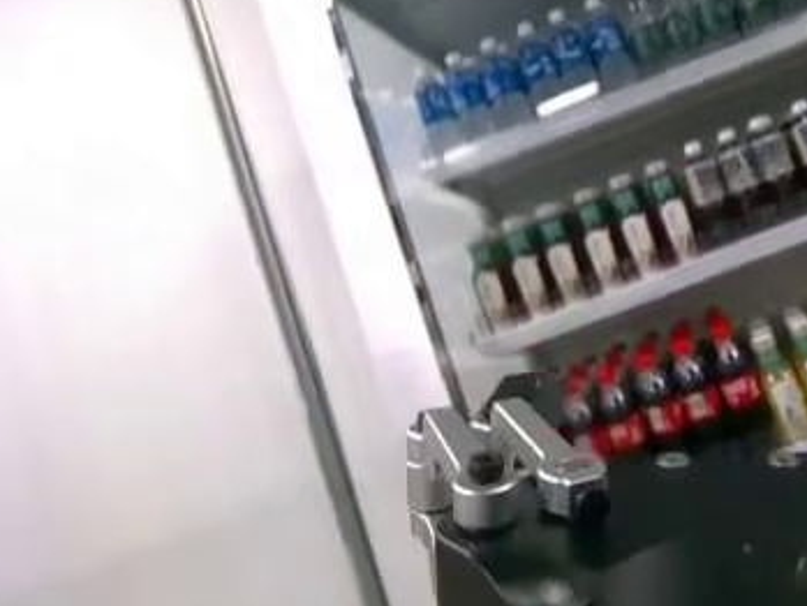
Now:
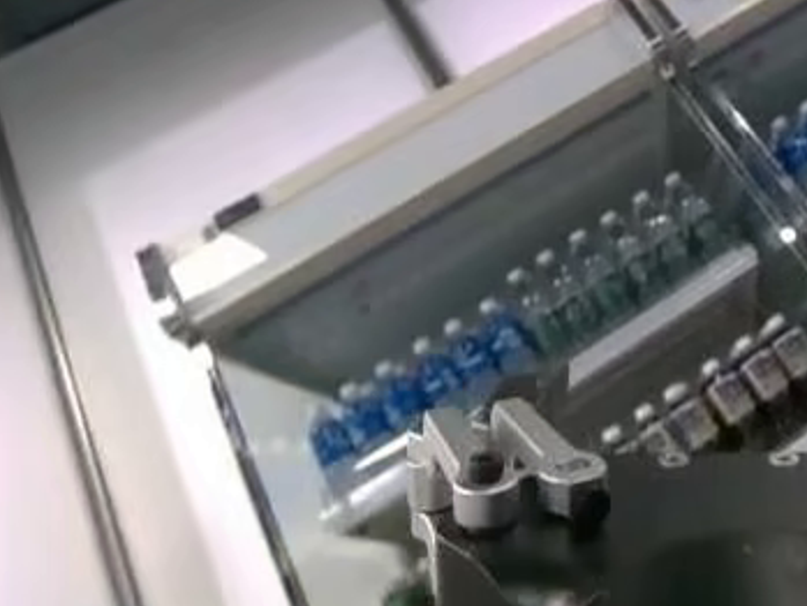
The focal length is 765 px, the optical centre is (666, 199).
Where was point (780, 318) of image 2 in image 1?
out of view
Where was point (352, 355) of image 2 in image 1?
[459, 25]
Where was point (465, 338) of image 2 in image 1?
[567, 31]
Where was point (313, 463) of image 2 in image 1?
[417, 118]
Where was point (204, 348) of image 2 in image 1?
out of view
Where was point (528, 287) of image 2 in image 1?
out of view
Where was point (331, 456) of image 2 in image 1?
[434, 116]
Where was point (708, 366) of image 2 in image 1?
[797, 105]
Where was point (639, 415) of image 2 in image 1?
[721, 137]
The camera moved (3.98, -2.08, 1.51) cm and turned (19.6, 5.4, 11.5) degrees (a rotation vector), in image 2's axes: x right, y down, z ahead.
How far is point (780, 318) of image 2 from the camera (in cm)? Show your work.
Match in image 1: out of view, so can't triangulate
Depth ≈ 140.0 cm
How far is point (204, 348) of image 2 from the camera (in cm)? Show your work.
Match in image 1: out of view, so can't triangulate
Depth ≈ 120.4 cm
